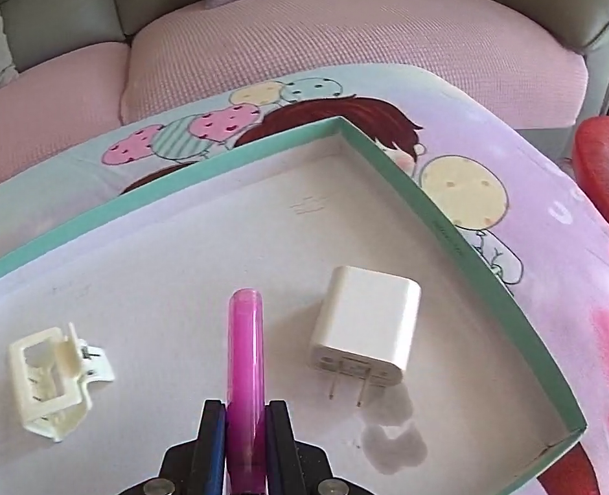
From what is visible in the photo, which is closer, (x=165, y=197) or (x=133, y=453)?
(x=133, y=453)

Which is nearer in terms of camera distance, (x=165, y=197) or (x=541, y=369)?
(x=541, y=369)

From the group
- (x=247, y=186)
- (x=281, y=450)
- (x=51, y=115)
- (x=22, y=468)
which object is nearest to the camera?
(x=281, y=450)

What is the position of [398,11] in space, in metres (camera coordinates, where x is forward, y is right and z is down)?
(0.542, 0.160, -0.376)

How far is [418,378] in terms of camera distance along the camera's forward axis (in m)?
0.171

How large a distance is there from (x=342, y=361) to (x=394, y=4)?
2.065 ft

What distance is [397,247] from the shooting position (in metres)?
0.221

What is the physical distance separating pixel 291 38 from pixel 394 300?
43.0 centimetres

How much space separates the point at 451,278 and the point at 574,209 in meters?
0.126

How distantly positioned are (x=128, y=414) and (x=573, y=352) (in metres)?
0.226

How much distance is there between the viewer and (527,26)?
55.3cm

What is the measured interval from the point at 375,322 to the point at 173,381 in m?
0.100

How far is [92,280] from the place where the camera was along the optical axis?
22.3 cm

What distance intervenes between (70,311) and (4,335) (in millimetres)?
57

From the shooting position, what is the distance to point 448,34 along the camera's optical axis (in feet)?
1.644

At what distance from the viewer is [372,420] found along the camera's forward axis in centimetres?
16.0

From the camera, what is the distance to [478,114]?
12.36 inches

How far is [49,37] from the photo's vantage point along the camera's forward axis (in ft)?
2.216

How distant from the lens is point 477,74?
1.655 ft

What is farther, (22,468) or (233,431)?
(22,468)

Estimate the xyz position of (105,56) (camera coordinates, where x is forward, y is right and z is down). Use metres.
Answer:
(0.659, -0.371, -0.398)

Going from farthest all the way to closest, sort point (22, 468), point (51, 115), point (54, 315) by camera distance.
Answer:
point (51, 115), point (54, 315), point (22, 468)

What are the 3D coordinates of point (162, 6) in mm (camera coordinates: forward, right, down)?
(749, -291, -564)
